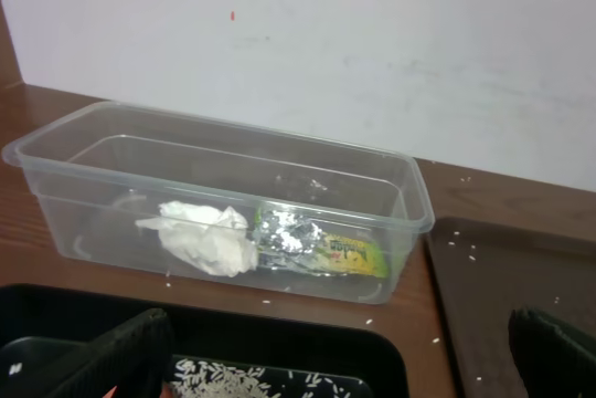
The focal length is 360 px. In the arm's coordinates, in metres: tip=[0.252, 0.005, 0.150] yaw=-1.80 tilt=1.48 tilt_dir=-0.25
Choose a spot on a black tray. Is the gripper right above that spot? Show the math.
Black tray: at (44, 318)
Spot straight below the gripper: below the image
Gap right in the image ≈ -0.170 m
Gap up in the image ≈ 0.096 m
Image right, in the arm's axes = (cos(yaw), sin(yaw)) = (cos(-1.80), sin(-1.80)) = (-0.227, -0.974)
Image up, in the arm's axes = (-sin(yaw), cos(yaw)) = (0.974, -0.227)
Move = gap right × image right + gap up × image up = -0.170 × (-0.227, -0.974) + 0.096 × (0.974, -0.227) = (0.132, 0.144) m
Goal = tip + move = (0.252, 0.005) + (0.132, 0.144) = (0.384, 0.149) m
Length of the move = √(0.132² + 0.144²) = 0.195 m
Lined up (within 0.02 m)? 0.195 ≥ 0.02, so no
